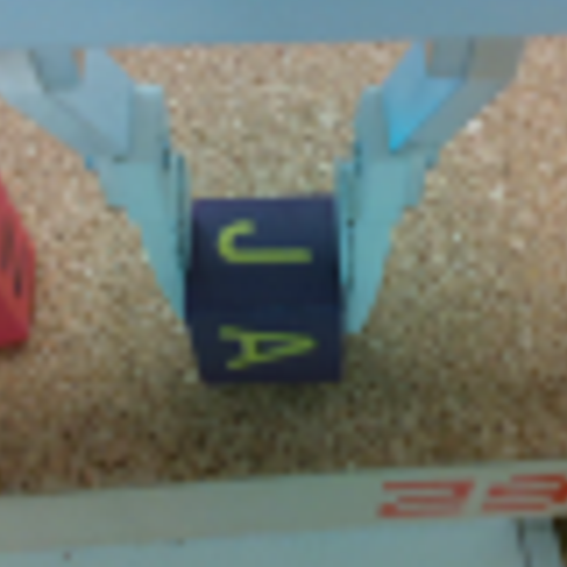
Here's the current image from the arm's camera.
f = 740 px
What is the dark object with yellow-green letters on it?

It is a dark blue or purple letter block.

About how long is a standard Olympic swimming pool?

A standard Olympic swimming pool is 50 metres long.

Can you tell me whether the spot at x=209, y=535 or the spot at x=173, y=81 is closer to the camera?

the spot at x=209, y=535

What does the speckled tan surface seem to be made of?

It seems to be made of cork or a similar speckled board.

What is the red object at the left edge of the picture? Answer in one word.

Block

Estimate how far from the lens the pink block seen at x=3, y=265 is. [centimeters]

19.6 centimeters

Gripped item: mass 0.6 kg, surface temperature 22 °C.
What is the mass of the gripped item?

The mass of the gripped item is 0.6 kg.

When you look at this photo, can you tell me which of the two, the spot at x=102, y=464 or the spot at x=556, y=563, is positioned farther away from the camera that took it?

the spot at x=556, y=563

